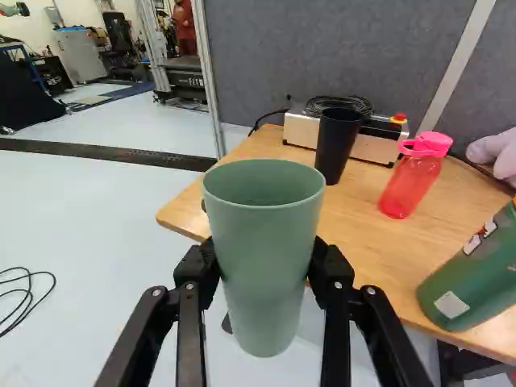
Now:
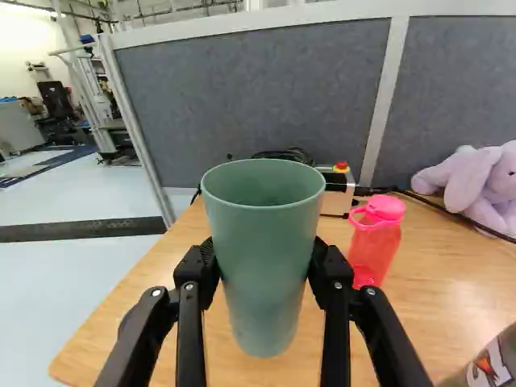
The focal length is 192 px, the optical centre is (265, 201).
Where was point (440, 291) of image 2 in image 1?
[460, 230]
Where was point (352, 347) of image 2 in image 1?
[373, 245]
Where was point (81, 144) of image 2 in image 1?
[139, 81]
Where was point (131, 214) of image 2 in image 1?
[182, 151]
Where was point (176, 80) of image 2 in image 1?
[253, 12]
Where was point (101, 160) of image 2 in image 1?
[156, 98]
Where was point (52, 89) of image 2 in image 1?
[115, 21]
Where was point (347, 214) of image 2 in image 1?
[391, 162]
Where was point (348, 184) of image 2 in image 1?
[402, 133]
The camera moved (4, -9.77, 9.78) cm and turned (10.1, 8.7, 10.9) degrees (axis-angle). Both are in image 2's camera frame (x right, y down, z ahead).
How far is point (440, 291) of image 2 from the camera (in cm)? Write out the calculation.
Match in image 1: (460, 230)
Lens distortion: small
Without the rotation = (460, 230) rotated by (-10.1, -8.7, -10.9) degrees = (417, 228)
Parallax in y = 228 - 291 = -63 px
Pixels from centre = 228 - 201 = 27 px
Depth = (focal length * move down - pixels from centre * move ahead) / parallax = (192 * (-9.77) - 27 * 9.78) / (-63) = (-1875.84 - 264.06) / (-63) = -2139.9 / (-63) = 34.0 cm
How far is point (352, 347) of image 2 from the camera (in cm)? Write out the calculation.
Match in image 1: (373, 245)
Lens distortion: small
Without the rotation = (373, 245) rotated by (-10.1, -8.7, -10.9) degrees = (351, 259)
Parallax in y = 259 - 347 = -88 px
Pixels from centre = 259 - 201 = 58 px
Depth = (focal length * move down - pixels from centre * move ahead) / parallax = (192 * (-9.77) - 58 * 9.78) / (-88) = (-1875.84 - 567.24) / (-88) = -2443.08 / (-88) = 27.8 cm
